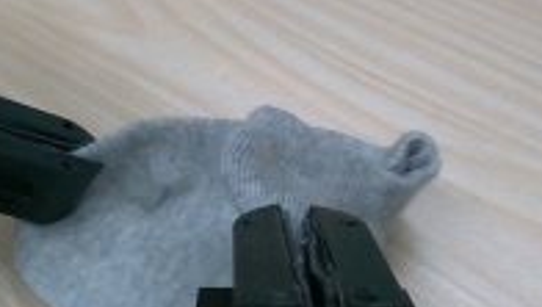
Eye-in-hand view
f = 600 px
Input: Let me check the distance from the point at column 92, row 100 to the point at column 95, row 242. Measure in centimeters.
Output: 6.5 cm
Input: Find how much deeper the point at column 92, row 100 is than the point at column 95, row 242 in this image. Measure in centimeters.
Output: 4.6 cm
Input: How far away does the point at column 405, row 250 sit from the point where this was shot? Measure in centimeters.
Output: 16.8 cm
Input: What's the distance to the point at column 474, row 136 from the camera position? Measure in centimeters.
Output: 19.0 cm
Input: How far into the scene is the point at column 123, row 233, counting from the camera? Measure in centimeters.
Output: 16.6 cm
Input: Estimate the true distance between the point at column 294, row 81 and the point at column 474, row 136. Measure in centimeters.
Output: 6.1 cm
Input: For this image, determine the depth of the point at column 294, row 81. Measure in centimeters.
Output: 21.0 cm
Input: The point at column 291, row 17 — depth? Measure in centimeters.
Output: 22.9 cm
